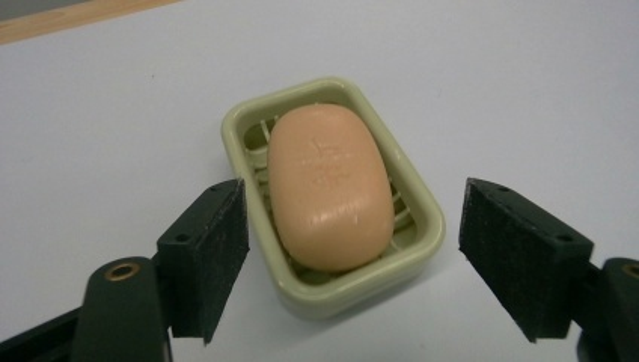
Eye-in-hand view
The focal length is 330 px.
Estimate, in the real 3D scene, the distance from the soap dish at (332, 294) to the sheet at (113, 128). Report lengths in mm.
Somewhere around 187 millimeters.
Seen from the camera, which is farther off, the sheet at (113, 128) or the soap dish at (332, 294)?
I think the sheet.
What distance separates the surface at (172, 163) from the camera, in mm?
The depth is 205 millimeters.
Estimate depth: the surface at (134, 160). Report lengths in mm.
It's about 206 millimeters away.
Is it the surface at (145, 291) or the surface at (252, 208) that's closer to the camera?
The surface at (145, 291) is nearer the lens.
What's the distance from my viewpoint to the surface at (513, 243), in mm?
The depth is 78 millimeters.
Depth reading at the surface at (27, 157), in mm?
Close to 208 millimeters.
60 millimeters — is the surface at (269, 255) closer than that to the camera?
nope
